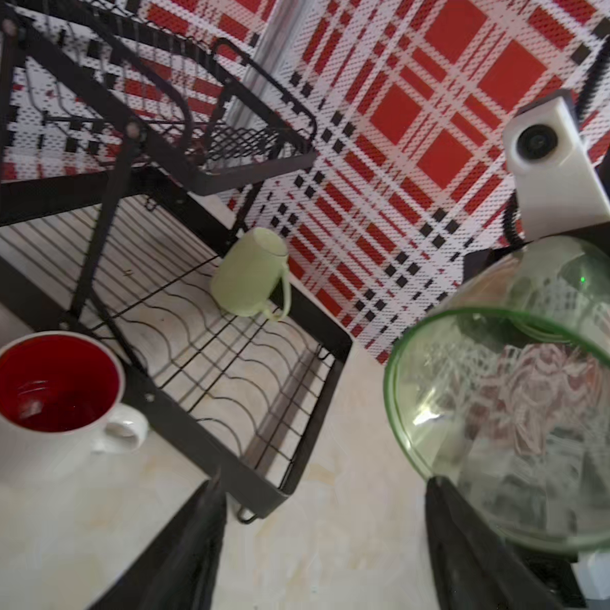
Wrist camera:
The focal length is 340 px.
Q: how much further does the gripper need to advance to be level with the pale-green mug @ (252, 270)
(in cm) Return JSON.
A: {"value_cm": 36.8}
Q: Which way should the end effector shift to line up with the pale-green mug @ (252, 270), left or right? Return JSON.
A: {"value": "left"}
